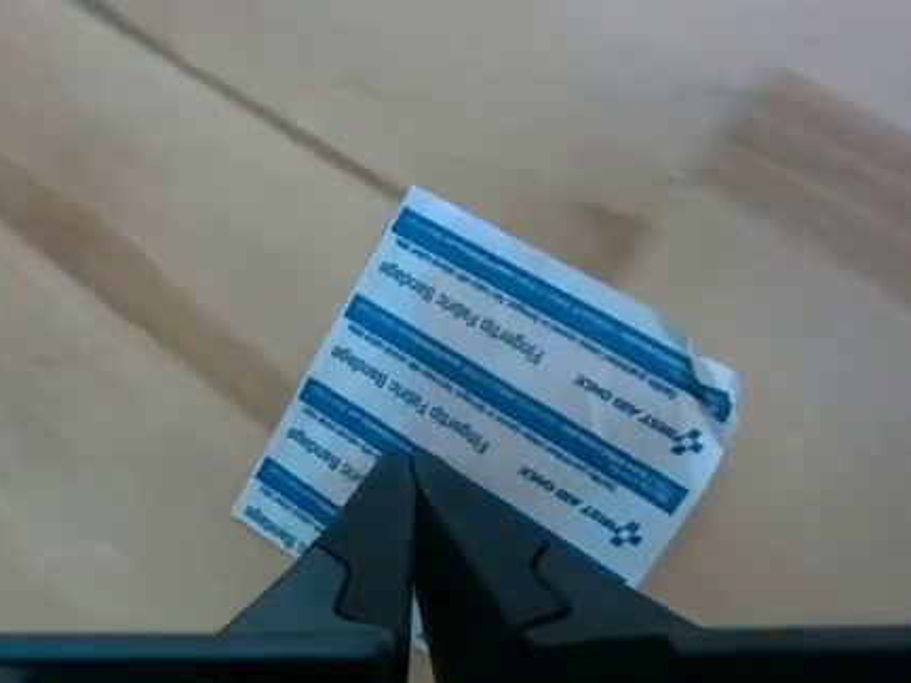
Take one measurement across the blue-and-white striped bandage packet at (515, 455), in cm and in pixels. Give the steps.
Real span ≈ 5.3 cm
Opposite edges: (317, 350), (671, 538)
Apparent span = √((671 - 317)² + (538 - 350)²) = 401 px
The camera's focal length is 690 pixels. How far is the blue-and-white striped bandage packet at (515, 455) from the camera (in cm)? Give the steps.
Depth = focal length · real span / apparent span = 690 · 5.3 / 401 = 9.1 cm
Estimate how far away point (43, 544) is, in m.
0.112
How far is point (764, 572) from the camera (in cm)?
8.3
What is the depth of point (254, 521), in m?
0.102
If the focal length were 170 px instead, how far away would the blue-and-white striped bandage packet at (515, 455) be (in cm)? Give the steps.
Depth = focal length · real span / apparent span = 170 · 5.3 / 401 = 2.2 cm
